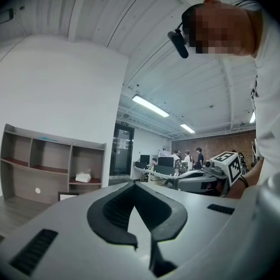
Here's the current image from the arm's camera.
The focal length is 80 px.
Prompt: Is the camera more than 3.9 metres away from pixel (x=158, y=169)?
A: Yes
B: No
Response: B: No

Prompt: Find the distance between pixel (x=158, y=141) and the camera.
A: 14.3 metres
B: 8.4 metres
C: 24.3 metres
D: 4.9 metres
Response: D: 4.9 metres

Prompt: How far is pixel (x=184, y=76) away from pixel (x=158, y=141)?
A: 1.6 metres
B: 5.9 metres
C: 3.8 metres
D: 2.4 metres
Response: C: 3.8 metres

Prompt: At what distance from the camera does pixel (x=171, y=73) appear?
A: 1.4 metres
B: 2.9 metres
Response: A: 1.4 metres

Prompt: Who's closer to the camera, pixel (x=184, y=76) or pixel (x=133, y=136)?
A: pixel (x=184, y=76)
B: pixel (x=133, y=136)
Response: A: pixel (x=184, y=76)

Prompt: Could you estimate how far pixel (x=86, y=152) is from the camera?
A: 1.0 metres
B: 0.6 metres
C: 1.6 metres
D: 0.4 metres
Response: B: 0.6 metres

